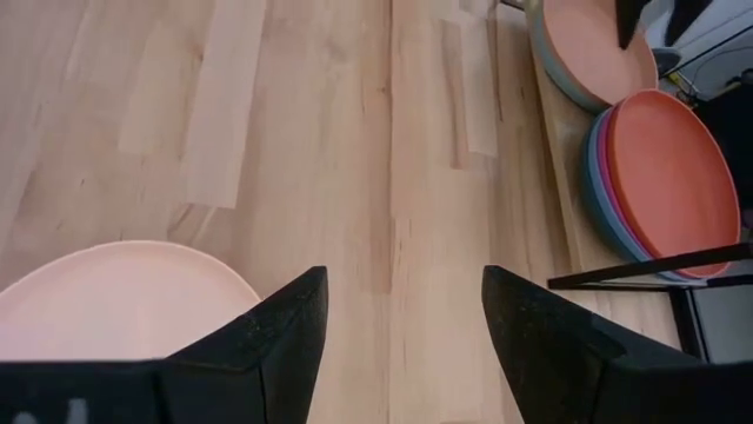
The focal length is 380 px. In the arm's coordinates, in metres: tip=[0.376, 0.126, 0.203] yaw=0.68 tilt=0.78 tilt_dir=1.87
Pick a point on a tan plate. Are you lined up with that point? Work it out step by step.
Tan plate: pixel (121, 302)
Going straight down, the gripper lands at: (291, 326)
Gap right in the image ≈ -0.119 m
Gap up in the image ≈ 0.012 m
Image right, in the arm's axes = (cos(yaw), sin(yaw)) = (cos(0.68), sin(0.68)) = (0.778, 0.629)
Image up, in the arm's axes = (-sin(yaw), cos(yaw)) = (-0.629, 0.778)
Move = gap right × image right + gap up × image up = -0.119 × (0.778, 0.629) + 0.012 × (-0.629, 0.778) = (-0.100, -0.066) m
New position = tip + move = (0.376, 0.126) + (-0.100, -0.066) = (0.276, 0.060) m
Length of the move = √((-0.100)² + (-0.066)²) = 0.120 m
Lined up (within 0.02 m)? 0.120 ≥ 0.02, so no
